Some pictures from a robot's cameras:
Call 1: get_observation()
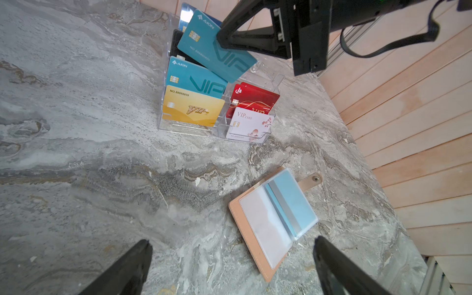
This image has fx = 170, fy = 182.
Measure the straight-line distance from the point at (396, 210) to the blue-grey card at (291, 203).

569 mm

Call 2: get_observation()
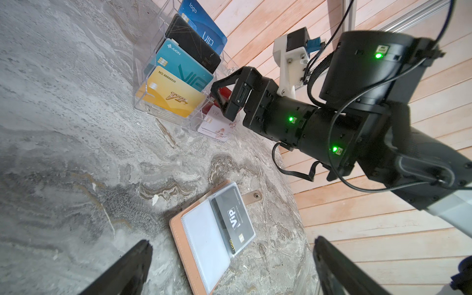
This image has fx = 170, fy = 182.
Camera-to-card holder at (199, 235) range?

219 mm

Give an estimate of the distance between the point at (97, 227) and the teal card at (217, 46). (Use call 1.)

223 mm

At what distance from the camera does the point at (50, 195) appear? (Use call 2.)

132 mm

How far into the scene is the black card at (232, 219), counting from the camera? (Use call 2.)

273 mm

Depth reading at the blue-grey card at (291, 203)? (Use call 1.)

273 mm

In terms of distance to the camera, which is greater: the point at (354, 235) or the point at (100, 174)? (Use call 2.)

the point at (354, 235)

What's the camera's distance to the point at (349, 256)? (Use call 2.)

644 mm

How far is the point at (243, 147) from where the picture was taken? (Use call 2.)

446 mm

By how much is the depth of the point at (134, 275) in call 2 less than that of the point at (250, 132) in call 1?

237 mm

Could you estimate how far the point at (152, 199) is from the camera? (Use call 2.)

199 mm

